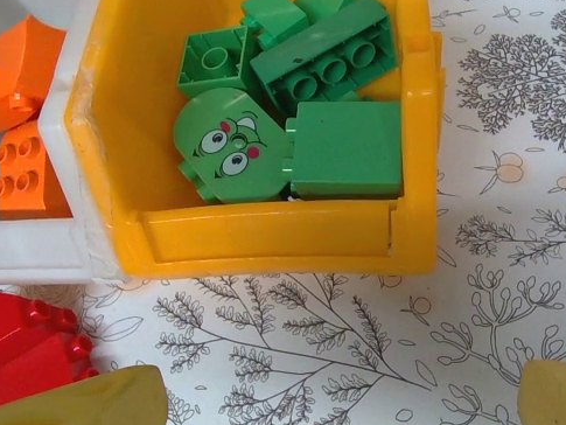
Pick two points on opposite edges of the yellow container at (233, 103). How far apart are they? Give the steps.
True span ≈ 12.2 cm
Edges: (69, 103), (441, 103)
Apparent span = 441 − 69 = 372 px
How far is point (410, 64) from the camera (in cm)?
13.6
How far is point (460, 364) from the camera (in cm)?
17.2
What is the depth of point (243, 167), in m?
0.182
